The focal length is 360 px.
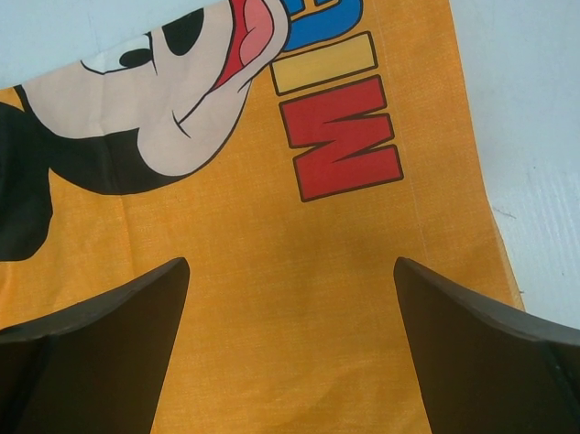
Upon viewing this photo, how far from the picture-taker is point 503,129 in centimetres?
23.6

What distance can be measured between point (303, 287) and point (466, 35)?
210mm

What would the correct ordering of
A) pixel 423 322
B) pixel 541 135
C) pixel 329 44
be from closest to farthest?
pixel 423 322, pixel 541 135, pixel 329 44

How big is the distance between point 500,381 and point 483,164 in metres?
0.199

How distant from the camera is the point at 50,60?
33.7 centimetres

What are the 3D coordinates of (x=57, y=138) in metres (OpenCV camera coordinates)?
(-0.215, -0.072, 0.329)

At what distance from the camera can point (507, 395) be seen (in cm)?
7.1

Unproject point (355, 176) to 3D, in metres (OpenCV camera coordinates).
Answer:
(0.046, -0.029, 0.255)

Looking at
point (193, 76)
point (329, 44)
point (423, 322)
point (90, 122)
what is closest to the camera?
point (423, 322)

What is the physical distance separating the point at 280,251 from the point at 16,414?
212 mm

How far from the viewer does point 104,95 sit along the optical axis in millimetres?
318

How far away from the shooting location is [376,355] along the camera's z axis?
24.9 cm

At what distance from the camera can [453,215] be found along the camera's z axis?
23.7cm

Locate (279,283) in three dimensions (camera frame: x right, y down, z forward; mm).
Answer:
(-8, 50, 268)

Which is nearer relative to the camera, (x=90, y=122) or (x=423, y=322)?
(x=423, y=322)

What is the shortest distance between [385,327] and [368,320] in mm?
12

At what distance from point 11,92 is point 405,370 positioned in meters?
0.429

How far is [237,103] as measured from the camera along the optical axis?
28.1cm

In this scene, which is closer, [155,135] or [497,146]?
[497,146]

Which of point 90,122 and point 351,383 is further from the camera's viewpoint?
point 90,122

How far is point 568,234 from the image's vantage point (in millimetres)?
224

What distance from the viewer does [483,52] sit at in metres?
0.242

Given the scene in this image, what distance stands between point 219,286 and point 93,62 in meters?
0.234
